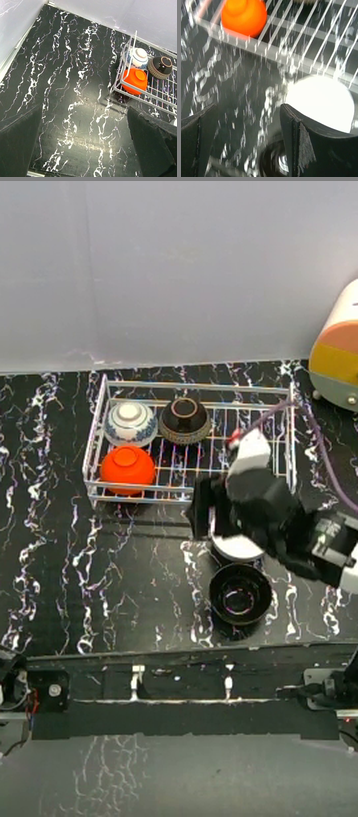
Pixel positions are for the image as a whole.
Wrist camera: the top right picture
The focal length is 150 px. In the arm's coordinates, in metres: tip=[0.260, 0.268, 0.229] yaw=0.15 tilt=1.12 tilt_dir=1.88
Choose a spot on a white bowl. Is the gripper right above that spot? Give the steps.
White bowl: at (320, 101)
Where the gripper would land: (278, 114)
Error right in the picture ≈ 0.086 m
Error up in the picture ≈ 0.020 m
Picture right, in the arm's axes = (cos(yaw), sin(yaw)) = (cos(0.15), sin(0.15)) = (0.989, 0.149)
Picture up, in the arm's axes = (-sin(yaw), cos(yaw)) = (-0.149, 0.989)
Move = error right × picture right + error up × picture up = 0.086 × (0.989, 0.149) + 0.020 × (-0.149, 0.989) = (0.082, 0.033) m
New position = tip + move = (0.260, 0.268) + (0.082, 0.033) = (0.342, 0.301) m
Length of the move = √(0.082² + 0.033²) = 0.088 m
Lined up (within 0.02 m)? 0.088 ≥ 0.02, so no
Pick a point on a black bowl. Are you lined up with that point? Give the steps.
Black bowl: at (281, 164)
Where the gripper would land: (278, 114)
Error right in the picture ≈ 0.002 m
Error up in the picture ≈ -0.109 m
Picture right, in the arm's axes = (cos(yaw), sin(yaw)) = (cos(0.15), sin(0.15)) = (0.989, 0.149)
Picture up, in the arm's axes = (-sin(yaw), cos(yaw)) = (-0.149, 0.989)
Move = error right × picture right + error up × picture up = 0.002 × (0.989, 0.149) + (-0.109) × (-0.149, 0.989) = (0.018, -0.108) m
New position = tip + move = (0.260, 0.268) + (0.018, -0.108) = (0.278, 0.160) m
Length of the move = √(0.018² + (-0.108)²) = 0.109 m
Lined up (within 0.02 m)? 0.109 ≥ 0.02, so no
